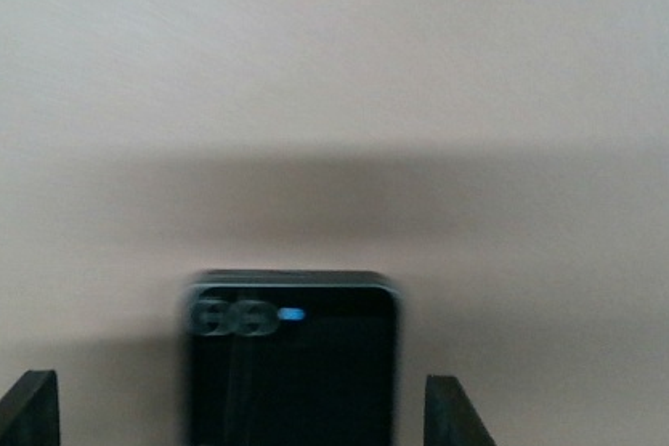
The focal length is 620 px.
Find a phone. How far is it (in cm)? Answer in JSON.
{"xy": [289, 350], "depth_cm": 19.5}
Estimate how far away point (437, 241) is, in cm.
20.9
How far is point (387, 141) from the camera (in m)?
0.204
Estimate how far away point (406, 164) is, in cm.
20.6
